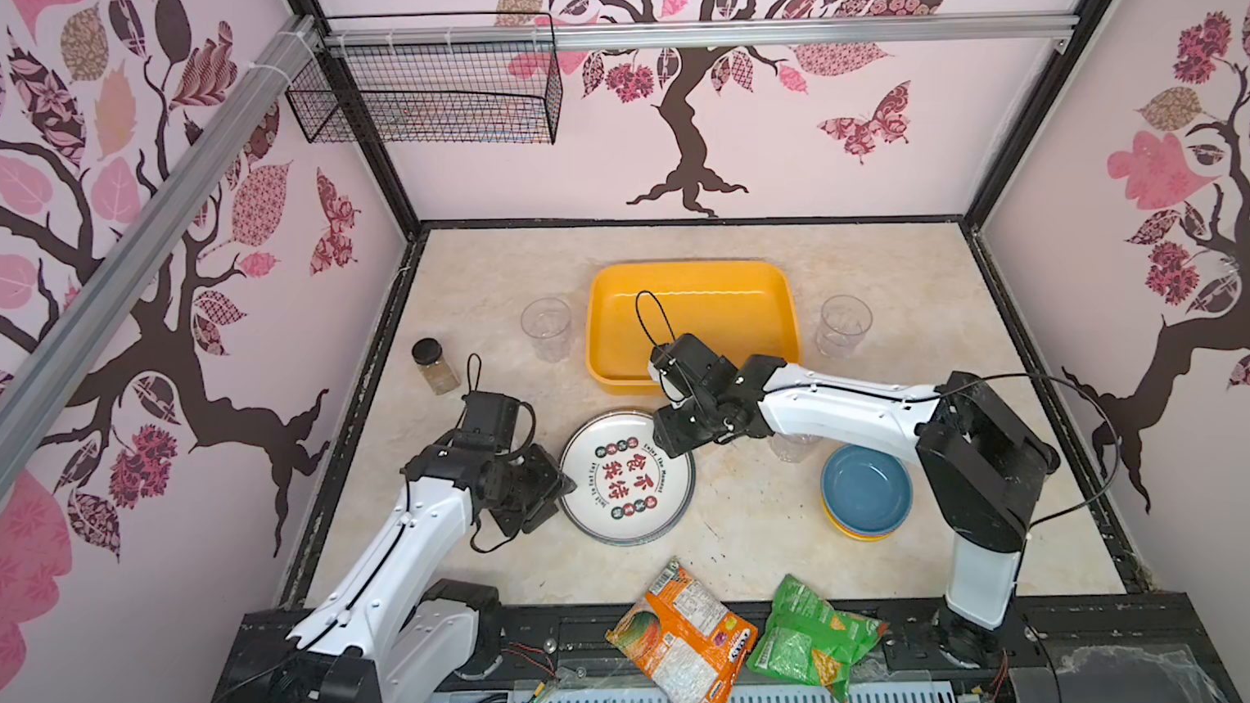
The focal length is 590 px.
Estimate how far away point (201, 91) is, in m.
0.720
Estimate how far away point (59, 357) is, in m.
0.525
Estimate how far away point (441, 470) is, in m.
0.595
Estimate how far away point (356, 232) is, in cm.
107.8
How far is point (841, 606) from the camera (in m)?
0.791
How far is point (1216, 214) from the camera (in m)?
0.729
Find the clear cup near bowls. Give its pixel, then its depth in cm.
(792, 448), 88.9 cm
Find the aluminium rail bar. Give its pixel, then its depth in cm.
(286, 56), 82.9 cm
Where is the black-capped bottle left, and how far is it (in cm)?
(439, 376), 93.7 cm
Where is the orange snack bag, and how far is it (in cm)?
(688, 642), 73.6 cm
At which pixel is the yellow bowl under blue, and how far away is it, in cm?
(857, 537), 78.7 cm
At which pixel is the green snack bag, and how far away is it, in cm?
(806, 639), 71.0 cm
